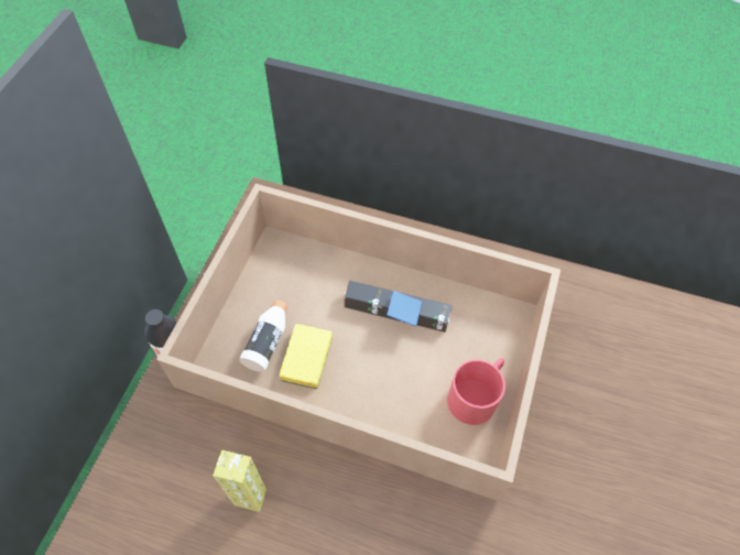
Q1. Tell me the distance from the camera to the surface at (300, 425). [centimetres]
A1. 110.3 cm

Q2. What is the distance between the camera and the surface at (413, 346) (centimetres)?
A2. 121.9 cm

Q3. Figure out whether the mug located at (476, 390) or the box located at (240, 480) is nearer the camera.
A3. The box

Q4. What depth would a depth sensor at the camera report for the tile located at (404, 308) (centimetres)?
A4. 119.4 cm

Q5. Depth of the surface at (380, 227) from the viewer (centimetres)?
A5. 122.9 cm

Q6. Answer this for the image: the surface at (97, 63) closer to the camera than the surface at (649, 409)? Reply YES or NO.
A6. NO

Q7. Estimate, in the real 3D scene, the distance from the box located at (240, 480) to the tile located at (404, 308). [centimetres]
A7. 44.3 cm

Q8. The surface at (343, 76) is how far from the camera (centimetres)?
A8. 133.0 cm

